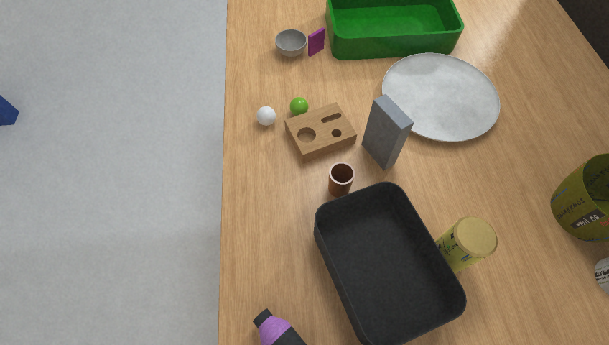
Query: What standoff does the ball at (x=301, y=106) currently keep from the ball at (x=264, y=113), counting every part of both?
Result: About 3.5 cm
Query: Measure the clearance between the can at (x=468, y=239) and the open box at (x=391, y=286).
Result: About 0.7 cm
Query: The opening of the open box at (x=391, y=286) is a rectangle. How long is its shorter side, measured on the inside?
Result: About 16.8 cm
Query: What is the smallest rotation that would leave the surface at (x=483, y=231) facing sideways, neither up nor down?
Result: About 90°
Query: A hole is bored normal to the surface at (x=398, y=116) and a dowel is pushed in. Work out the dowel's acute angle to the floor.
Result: About 90°
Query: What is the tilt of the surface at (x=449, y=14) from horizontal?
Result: About 90°
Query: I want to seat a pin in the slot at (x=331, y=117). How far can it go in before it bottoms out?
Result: About 1.3 cm
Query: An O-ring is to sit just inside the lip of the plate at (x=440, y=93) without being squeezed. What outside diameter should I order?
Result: About 26.8 cm
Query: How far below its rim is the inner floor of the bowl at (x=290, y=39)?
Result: About 3.6 cm
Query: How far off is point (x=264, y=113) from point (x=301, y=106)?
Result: About 8.3 cm
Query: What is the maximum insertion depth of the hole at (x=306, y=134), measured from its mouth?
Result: About 2.0 cm
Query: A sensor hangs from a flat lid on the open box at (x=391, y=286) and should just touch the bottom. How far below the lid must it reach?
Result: About 7.1 cm
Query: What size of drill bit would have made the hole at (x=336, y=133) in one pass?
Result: About 2.2 cm
